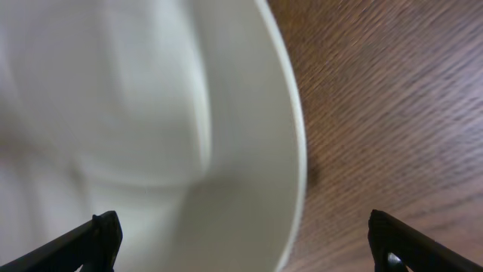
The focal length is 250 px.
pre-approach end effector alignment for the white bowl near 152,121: 2 inches to the left, 1 inch up
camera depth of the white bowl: 5 inches
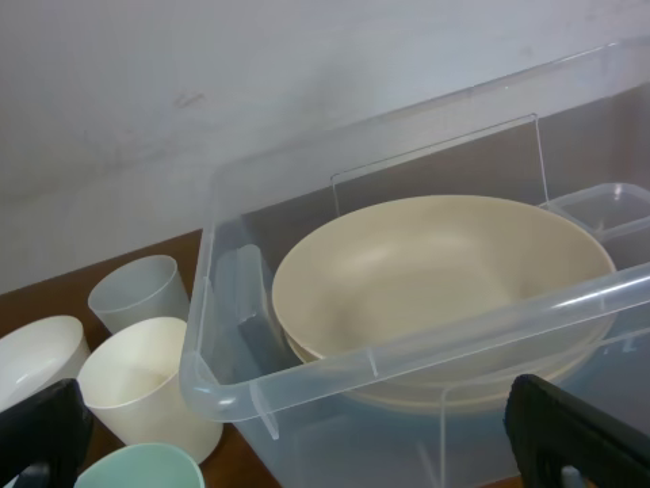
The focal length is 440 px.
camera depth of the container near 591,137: 16 inches
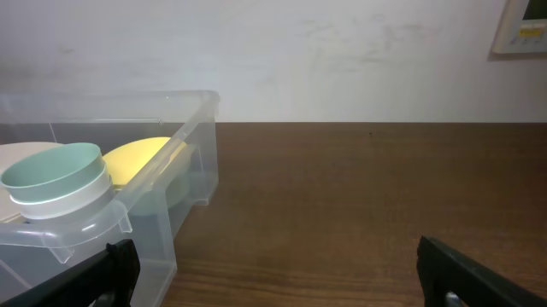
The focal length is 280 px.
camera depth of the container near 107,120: 17 inches
